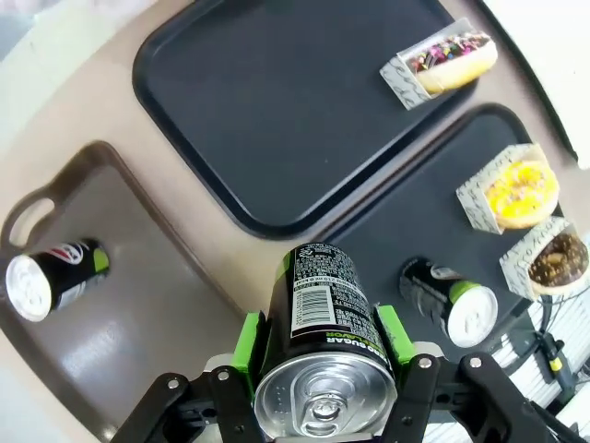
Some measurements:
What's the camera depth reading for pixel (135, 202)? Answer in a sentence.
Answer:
In this image, the depth of pixel (135, 202) is roughly 315 mm.
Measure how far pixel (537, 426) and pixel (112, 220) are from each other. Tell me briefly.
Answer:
Pixel (537, 426) and pixel (112, 220) sit about 366 mm from each other.
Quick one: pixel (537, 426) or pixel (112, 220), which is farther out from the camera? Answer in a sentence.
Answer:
Ranking pixel (112, 220) and pixel (537, 426) by depth, the farther comes out as pixel (112, 220).
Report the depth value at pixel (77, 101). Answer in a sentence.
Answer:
The distance from the camera to pixel (77, 101) comes out to 296 mm.
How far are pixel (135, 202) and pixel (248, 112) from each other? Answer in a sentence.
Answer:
A straight line from pixel (135, 202) to pixel (248, 112) would be 146 mm long.
